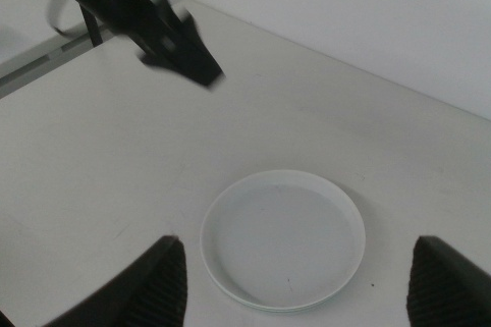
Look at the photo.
depth from camera for the bowl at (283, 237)
Answer: 21.1 inches
